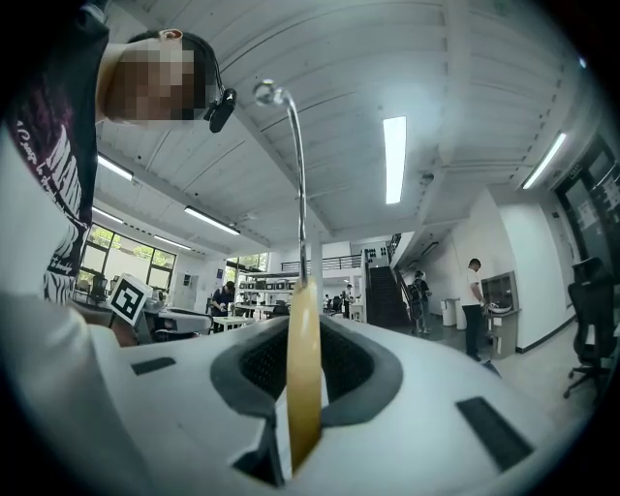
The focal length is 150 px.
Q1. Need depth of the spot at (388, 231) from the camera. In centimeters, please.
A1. About 295.0 centimeters.

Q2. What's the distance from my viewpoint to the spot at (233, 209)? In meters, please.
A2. About 2.633 meters.

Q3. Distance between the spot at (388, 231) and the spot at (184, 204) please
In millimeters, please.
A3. About 4044 millimeters.

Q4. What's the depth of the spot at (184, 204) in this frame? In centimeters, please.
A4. About 204.7 centimeters.

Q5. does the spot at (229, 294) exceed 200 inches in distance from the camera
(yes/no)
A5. No.

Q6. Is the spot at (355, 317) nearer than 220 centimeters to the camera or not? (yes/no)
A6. No.

